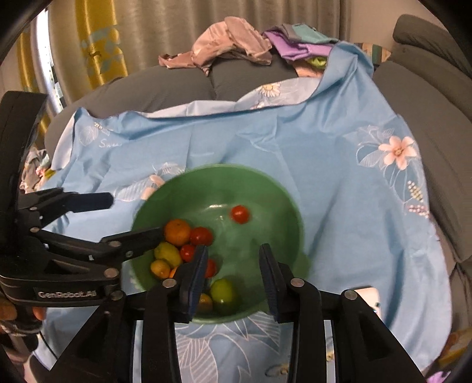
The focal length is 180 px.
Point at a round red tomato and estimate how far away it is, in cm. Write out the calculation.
Position in the image: (239, 213)
Edges: (230, 214), (249, 214)
Apparent size = 249 - 230 = 19 px
True size ~ 2.7 cm
Distance = focal length * true size / apparent size = 180 * 2.7 / 19 = 25.6 cm
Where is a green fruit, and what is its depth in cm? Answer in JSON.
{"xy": [225, 297], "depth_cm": 18.6}
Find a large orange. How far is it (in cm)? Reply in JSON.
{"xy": [177, 229], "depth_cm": 24.3}
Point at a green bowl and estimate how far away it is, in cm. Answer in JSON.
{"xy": [202, 196], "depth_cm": 27.6}
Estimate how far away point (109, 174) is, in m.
0.383
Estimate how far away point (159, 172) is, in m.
0.345
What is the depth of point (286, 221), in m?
0.221
